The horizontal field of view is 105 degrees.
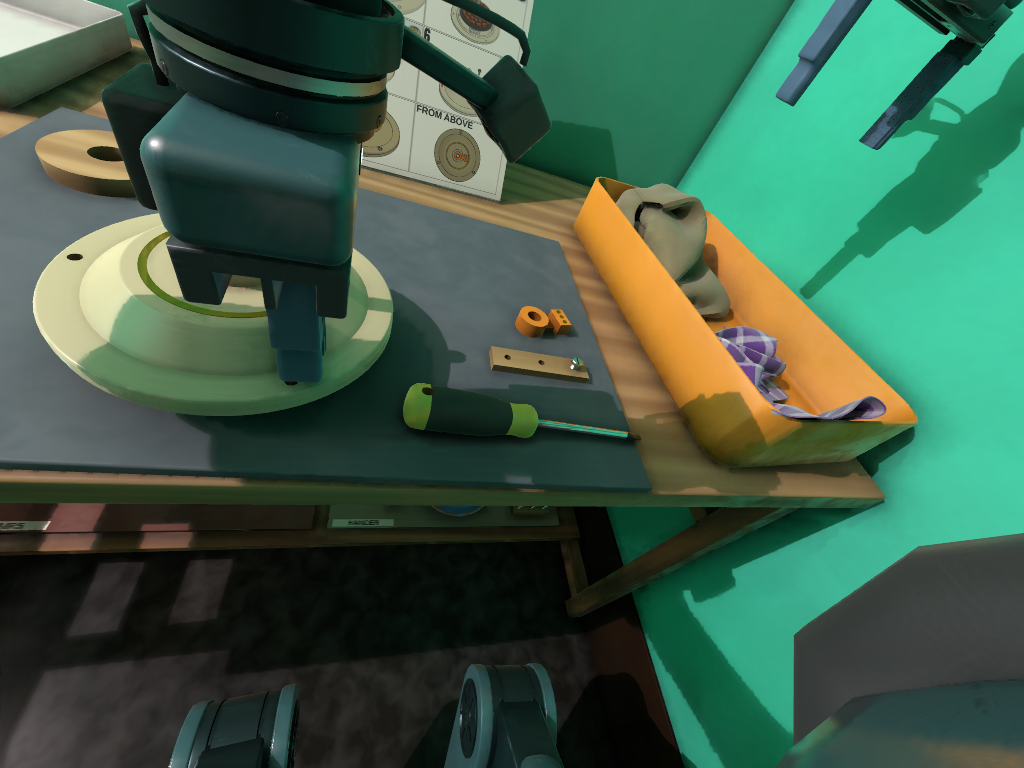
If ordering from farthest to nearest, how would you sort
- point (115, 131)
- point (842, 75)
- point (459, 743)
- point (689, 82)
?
point (689, 82)
point (842, 75)
point (459, 743)
point (115, 131)

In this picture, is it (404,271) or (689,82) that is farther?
(689,82)

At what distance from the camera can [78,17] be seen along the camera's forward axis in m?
0.522

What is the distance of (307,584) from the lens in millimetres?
866

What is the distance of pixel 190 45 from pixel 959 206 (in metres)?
0.684

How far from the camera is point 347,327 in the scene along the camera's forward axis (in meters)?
0.269

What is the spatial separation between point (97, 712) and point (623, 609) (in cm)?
96.5

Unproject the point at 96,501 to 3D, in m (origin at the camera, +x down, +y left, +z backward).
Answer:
(0.069, 0.245, -0.232)

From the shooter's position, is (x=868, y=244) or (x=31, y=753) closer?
(x=868, y=244)

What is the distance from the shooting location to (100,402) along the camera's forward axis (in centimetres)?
23.5

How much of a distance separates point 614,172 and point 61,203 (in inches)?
32.91

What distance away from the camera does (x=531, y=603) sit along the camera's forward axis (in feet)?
3.271

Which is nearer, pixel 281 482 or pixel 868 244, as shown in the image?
pixel 281 482

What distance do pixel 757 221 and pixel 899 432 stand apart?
1.366 feet

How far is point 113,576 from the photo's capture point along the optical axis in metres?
0.769

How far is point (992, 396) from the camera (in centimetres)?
40.2

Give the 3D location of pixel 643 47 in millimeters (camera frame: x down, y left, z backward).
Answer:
(-581, -227, -680)

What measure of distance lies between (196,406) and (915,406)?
68.3cm

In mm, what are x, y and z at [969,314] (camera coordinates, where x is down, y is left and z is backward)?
(-75, -492, -424)

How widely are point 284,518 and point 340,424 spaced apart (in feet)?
2.368

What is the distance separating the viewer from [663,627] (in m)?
0.775

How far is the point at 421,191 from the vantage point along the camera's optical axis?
0.568m

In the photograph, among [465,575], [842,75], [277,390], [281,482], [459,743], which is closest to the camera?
[277,390]
